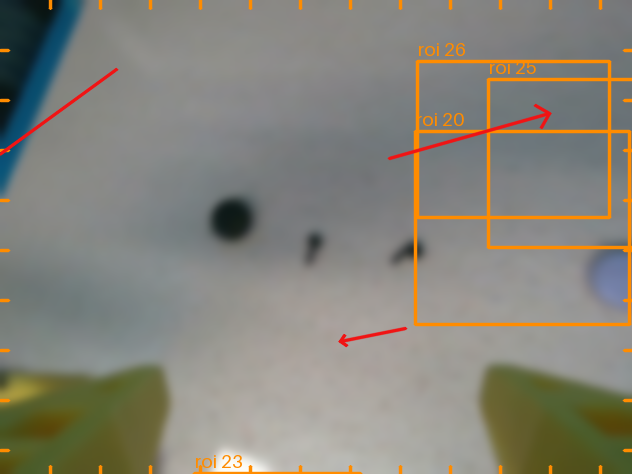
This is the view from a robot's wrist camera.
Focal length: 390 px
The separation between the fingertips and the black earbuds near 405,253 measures 11.7 inches.
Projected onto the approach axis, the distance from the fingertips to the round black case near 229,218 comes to 13.1 inches.
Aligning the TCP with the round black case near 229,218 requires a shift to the left.
